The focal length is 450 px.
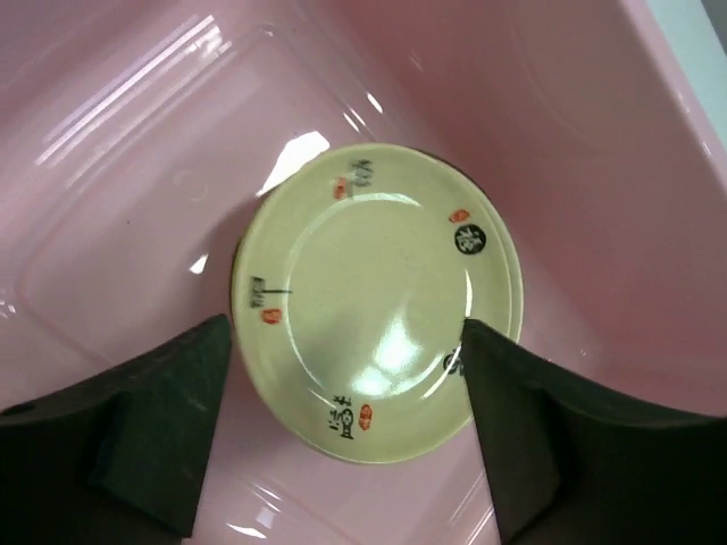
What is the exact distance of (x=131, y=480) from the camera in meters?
0.09

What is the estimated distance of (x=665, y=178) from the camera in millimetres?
219

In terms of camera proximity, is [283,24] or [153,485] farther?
[283,24]

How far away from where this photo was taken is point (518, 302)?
10.03 inches

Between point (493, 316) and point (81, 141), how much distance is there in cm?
23.1

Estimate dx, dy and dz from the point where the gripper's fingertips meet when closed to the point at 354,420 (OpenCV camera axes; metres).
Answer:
(0.001, 0.052, 0.063)

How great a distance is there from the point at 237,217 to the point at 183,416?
0.505ft

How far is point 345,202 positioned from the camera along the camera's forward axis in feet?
0.70

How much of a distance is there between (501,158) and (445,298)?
9.9 cm

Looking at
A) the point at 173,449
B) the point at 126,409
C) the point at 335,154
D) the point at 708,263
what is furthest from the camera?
the point at 708,263

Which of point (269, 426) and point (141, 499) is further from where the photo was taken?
point (269, 426)

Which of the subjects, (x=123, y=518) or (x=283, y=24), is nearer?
(x=123, y=518)

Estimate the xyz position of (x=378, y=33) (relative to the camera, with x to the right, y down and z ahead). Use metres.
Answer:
(0.006, -0.139, 0.257)

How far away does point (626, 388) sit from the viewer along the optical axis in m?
0.33

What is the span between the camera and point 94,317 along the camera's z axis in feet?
0.71

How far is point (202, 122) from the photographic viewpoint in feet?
0.78

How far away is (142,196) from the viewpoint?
22.6cm

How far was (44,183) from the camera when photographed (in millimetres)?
207

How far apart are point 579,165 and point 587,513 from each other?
0.22m

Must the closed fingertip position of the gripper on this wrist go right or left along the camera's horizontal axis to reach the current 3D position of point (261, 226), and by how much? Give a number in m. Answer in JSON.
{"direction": "left", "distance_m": 0.040}

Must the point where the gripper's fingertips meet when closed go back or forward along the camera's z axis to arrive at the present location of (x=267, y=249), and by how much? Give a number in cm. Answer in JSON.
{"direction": "forward", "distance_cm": 4.6}

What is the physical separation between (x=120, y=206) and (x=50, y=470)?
0.19 meters

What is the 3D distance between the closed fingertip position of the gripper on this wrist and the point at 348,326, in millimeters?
66

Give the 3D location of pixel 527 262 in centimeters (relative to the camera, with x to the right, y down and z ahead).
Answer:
(11.5, -0.7, 32.1)

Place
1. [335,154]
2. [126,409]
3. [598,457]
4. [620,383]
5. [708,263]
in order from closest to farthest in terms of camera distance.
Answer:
[598,457] → [126,409] → [335,154] → [708,263] → [620,383]

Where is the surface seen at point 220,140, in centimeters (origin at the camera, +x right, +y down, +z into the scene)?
(-8.0, -7.3, 24.3)

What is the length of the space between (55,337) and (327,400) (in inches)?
5.26
